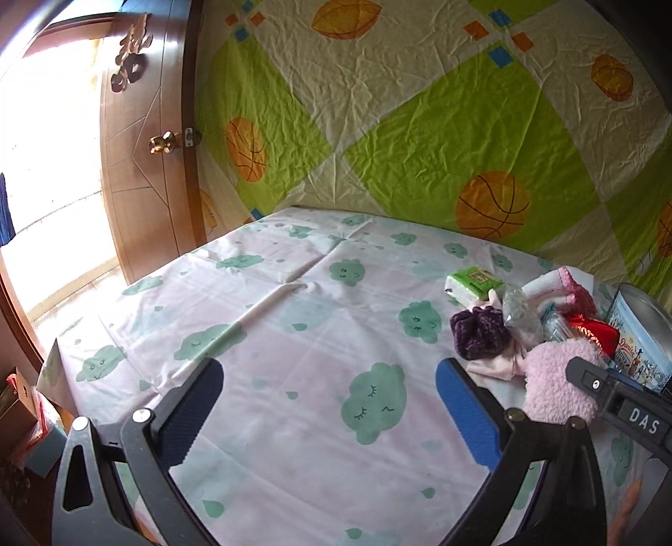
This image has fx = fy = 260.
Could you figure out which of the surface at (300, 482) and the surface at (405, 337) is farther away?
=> the surface at (405, 337)
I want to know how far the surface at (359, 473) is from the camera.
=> 4.8 inches
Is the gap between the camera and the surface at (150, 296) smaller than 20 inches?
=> yes
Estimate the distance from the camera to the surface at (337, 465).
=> 5.0 inches
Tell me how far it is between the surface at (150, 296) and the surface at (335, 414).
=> 10.5 inches
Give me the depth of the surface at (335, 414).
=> 6.3 inches
